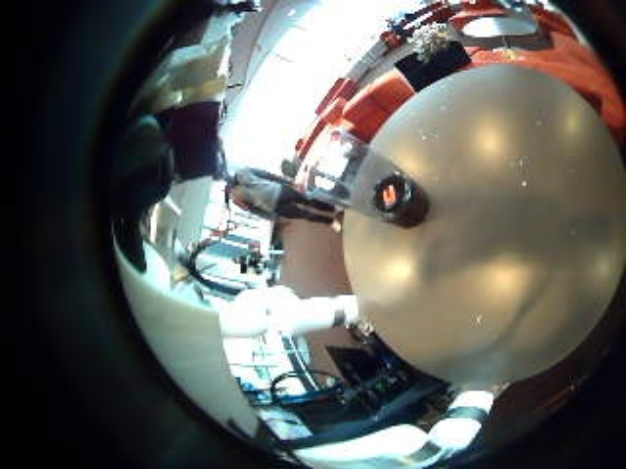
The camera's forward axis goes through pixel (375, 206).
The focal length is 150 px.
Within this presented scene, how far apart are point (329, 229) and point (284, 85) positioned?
4607 millimetres

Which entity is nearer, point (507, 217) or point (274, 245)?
point (507, 217)

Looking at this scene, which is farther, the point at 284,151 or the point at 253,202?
the point at 284,151

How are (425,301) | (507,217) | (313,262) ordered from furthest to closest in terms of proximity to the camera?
(313,262) > (425,301) > (507,217)

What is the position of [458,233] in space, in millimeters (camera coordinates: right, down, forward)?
(171, 56, 275)

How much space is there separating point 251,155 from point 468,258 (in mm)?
5804

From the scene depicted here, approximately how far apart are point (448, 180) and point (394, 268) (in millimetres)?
257

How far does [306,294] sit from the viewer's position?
2.30 metres

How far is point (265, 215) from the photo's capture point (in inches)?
58.09

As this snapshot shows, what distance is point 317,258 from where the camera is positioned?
7.475ft

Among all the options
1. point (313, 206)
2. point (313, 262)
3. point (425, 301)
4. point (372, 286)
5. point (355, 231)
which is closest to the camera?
point (425, 301)

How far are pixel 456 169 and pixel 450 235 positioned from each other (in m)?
0.16

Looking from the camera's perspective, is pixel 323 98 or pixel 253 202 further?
pixel 323 98

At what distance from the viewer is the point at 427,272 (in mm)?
295

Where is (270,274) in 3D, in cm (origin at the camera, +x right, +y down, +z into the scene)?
(-353.4, 229.4, 399.4)

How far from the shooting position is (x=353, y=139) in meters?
0.21

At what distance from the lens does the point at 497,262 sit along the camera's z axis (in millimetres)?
204

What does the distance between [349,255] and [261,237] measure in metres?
5.68

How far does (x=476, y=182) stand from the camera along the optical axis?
0.27 metres

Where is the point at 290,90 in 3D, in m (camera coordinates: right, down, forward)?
(-2.645, -3.592, 3.354)

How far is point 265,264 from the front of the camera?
3949 millimetres

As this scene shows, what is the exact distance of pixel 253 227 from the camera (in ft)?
13.84

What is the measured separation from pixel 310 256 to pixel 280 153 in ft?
12.90
